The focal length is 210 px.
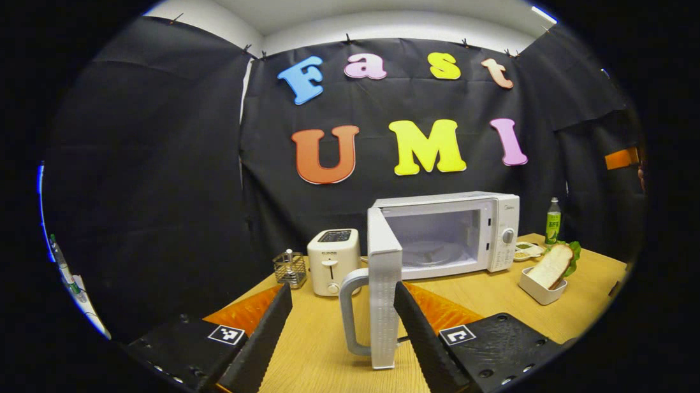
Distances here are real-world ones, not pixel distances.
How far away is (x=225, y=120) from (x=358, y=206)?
833 mm

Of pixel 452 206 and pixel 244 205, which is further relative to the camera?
pixel 244 205

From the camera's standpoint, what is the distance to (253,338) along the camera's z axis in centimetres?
6.4

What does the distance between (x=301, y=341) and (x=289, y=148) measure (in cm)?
90.1

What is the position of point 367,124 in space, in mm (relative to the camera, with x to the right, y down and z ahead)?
(84, -392, 918)

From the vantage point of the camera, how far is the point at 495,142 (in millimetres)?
816

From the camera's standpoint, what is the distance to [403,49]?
0.877 meters

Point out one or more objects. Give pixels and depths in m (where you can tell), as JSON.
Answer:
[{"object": "wooden table", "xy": [326, 374]}, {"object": "white toaster", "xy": [331, 260], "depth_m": 0.451}, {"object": "small wire basket", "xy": [291, 269]}]

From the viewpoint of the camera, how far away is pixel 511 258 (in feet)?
1.381

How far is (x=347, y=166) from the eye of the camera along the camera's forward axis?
0.920m

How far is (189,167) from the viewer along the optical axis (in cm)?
66.5

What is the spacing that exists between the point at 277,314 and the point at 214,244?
0.878m

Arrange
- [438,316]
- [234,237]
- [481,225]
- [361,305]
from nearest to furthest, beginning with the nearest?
[438,316] → [361,305] → [481,225] → [234,237]

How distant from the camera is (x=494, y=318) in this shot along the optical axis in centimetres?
6.4

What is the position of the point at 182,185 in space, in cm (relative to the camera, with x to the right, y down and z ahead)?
(-70.0, -5.6, 63.6)

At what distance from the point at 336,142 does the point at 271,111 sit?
1.395 feet

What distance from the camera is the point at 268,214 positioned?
950mm

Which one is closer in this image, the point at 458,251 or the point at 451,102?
the point at 458,251
